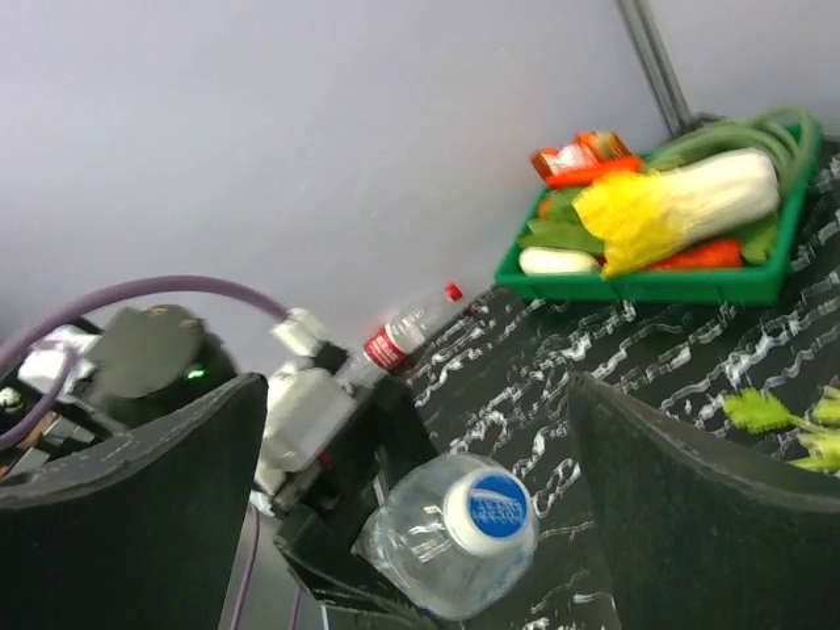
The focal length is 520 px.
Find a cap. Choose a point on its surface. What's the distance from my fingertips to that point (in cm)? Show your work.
Where the fingertips would meet: pixel (419, 387), depth ≈ 14.9 cm
Cap: pixel (488, 502), depth ≈ 20.1 cm
Ahead = object depth - fingertip depth = 20.1 - 14.9 = 5.2 cm
Right of the fingertips ≈ 2.7 cm
Down from the fingertips ≈ 5.2 cm
Total distance = sqrt(ahead^2 + right^2 + down^2) = sqrt(5.2^2 + 2.7^2 + 5.2^2) = 7.8 cm
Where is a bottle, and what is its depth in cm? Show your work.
Position in the image: (450, 537)
Edges: (399, 481), (513, 584)
Size in the image = sqrt((513 - 399)^2 + (584 - 481)^2) = 154 px
Physical size ≈ 6.8 cm
Distance from the camera = focal length * physical size / size in the image = 520 * 6.8 / 154 = 23.0 cm
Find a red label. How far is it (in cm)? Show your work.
Position in the image: (381, 348)
Edges: (372, 337), (398, 363)
Size in the image = sqrt((398 - 372)^2 + (363 - 337)^2) = 37 px
Physical size ≈ 6.3 cm
Distance from the camera = focal length * physical size / size in the image = 520 * 6.3 / 37 = 88.5 cm
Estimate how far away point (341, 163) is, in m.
0.757
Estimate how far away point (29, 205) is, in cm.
67.3
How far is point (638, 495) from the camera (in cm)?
10.1
